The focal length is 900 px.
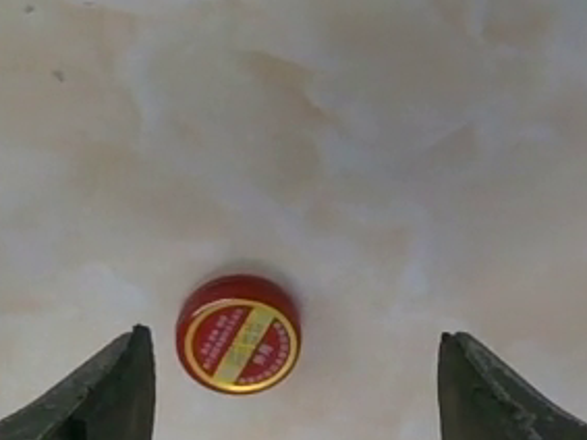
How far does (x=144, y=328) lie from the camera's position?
5.90 inches

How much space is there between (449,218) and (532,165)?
0.020 metres

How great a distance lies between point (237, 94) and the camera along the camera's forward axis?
0.168 m

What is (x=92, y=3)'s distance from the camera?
0.160m

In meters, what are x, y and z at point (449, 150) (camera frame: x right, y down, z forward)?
(0.030, -0.014, 0.174)

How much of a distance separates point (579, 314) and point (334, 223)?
0.191ft

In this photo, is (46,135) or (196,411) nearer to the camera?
(46,135)

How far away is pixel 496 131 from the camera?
0.173 metres

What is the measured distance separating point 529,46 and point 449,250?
0.044m

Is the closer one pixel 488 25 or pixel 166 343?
pixel 488 25

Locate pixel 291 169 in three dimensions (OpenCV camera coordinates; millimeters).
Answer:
(0, -10, 175)

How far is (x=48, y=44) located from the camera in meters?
0.163

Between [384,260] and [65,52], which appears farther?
[384,260]

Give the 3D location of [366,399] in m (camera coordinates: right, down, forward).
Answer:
(0.016, 0.040, 0.201)

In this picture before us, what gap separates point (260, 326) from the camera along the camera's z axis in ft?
0.602

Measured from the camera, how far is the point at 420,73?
167 millimetres

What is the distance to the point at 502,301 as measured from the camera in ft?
0.625

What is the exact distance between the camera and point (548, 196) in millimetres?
180

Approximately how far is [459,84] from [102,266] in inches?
3.14

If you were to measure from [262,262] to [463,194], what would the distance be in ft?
0.141

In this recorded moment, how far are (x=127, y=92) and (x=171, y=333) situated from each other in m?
0.054
